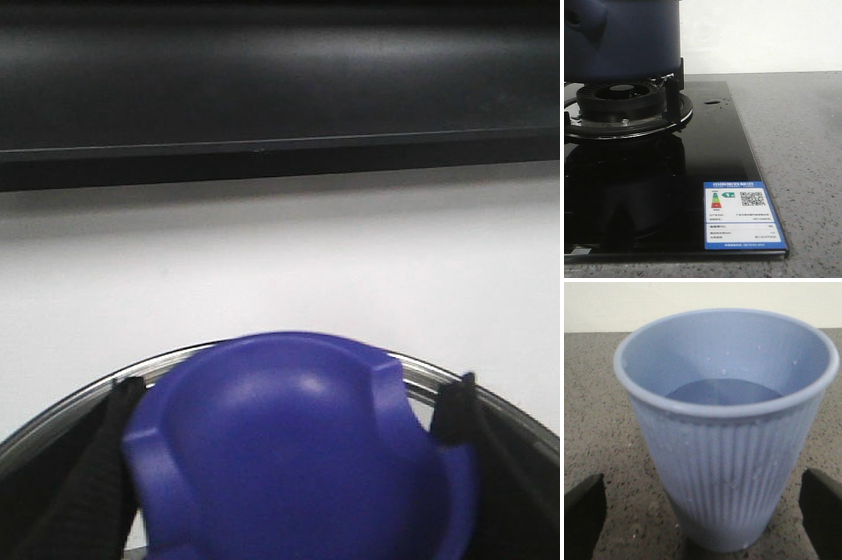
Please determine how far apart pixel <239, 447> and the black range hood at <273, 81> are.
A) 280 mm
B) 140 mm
A
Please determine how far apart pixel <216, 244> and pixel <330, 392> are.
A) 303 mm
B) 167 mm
A
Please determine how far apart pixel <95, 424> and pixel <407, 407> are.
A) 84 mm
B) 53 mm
B
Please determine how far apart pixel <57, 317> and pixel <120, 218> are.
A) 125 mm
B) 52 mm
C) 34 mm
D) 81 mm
D
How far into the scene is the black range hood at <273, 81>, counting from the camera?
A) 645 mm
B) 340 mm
B
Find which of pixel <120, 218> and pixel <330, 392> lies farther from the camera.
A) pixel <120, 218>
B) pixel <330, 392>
A
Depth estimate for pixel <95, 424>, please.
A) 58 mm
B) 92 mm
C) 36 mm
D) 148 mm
B
